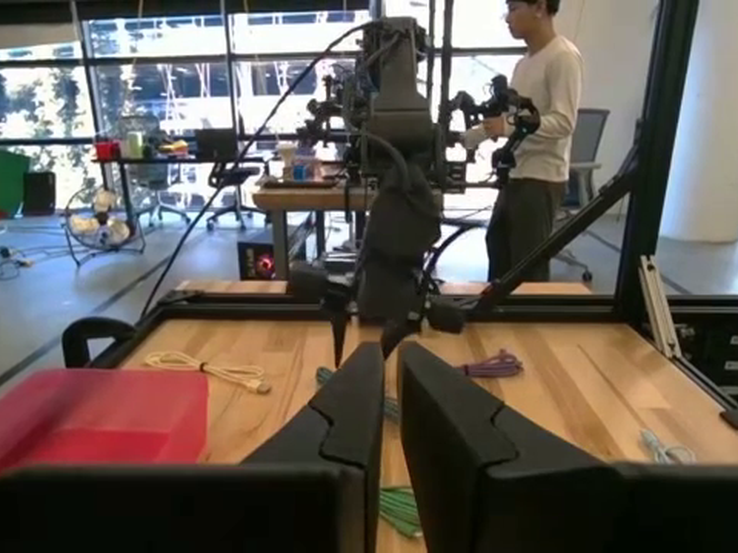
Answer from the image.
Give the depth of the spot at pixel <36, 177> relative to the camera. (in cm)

Roughly 452.2 cm.

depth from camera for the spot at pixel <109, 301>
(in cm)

Roughly 315.3 cm.

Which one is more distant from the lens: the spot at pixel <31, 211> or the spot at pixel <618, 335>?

The spot at pixel <31, 211>.

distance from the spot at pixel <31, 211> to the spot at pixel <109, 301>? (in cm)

Roughly 221.2 cm.

